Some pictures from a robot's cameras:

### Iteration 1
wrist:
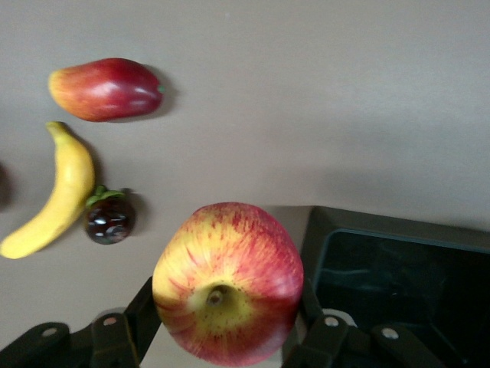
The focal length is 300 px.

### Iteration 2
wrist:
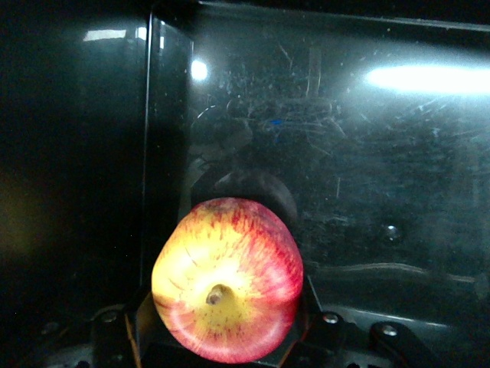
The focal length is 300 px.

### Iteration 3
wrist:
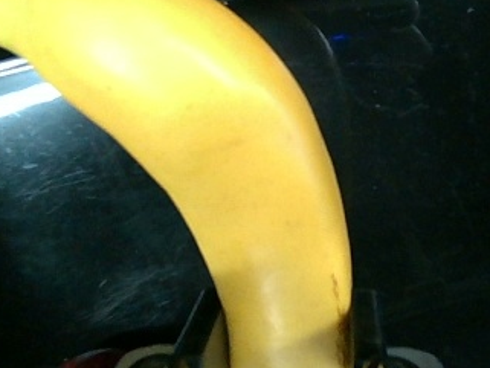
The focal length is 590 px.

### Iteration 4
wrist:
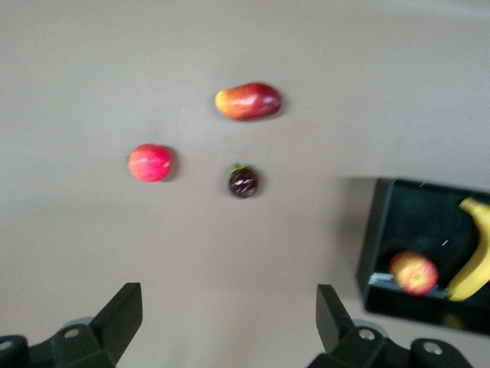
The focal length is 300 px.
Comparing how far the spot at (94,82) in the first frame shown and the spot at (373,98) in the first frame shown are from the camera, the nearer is the spot at (94,82) in the first frame shown.
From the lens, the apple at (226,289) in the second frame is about 12.5 cm away.
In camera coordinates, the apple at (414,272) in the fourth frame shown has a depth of 52.7 cm.
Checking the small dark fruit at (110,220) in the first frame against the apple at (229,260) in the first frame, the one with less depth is the apple.
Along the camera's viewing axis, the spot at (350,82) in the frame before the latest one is 23.3 cm out.
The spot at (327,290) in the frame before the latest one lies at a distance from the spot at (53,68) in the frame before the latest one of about 7.8 cm.
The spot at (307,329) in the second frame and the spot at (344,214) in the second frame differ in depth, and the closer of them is the spot at (307,329) in the second frame.
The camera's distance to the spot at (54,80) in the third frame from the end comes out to 10.7 cm.
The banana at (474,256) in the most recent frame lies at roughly 55.6 cm from the camera.
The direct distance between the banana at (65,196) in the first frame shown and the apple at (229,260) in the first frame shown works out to 31.4 cm.
